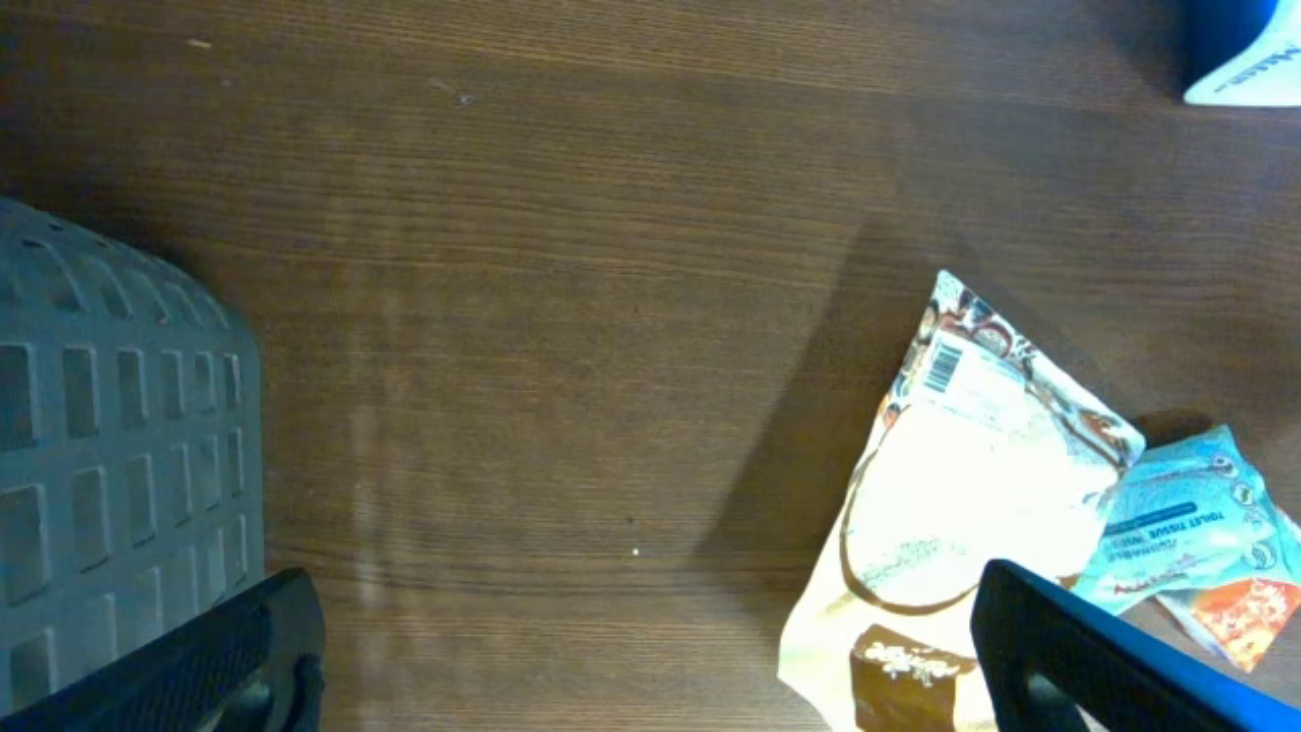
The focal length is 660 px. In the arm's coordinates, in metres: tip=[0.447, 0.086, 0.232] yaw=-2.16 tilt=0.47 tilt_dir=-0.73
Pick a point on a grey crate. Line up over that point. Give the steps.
Grey crate: pixel (129, 356)
Where the gripper would land: (618, 436)
Error right in the picture: about -0.162 m
Error up in the picture: about 0.036 m
Picture right, in the arm's axes = (cos(yaw), sin(yaw)) = (cos(-2.16), sin(-2.16)) = (-0.556, -0.831)
Picture up, in the arm's axes = (-sin(yaw), cos(yaw)) = (0.831, -0.556)
Move = error right * picture right + error up * picture up = -0.162 * (-0.556, -0.831) + 0.036 * (0.831, -0.556) = (0.120, 0.115) m
Target = tip + move = (0.447, 0.086) + (0.120, 0.115) = (0.567, 0.201) m
Length of the move = sqrt(0.120^2 + 0.115^2) = 0.166 m
Already lined up (within 0.02 m)? 0.166 >= 0.02, so no
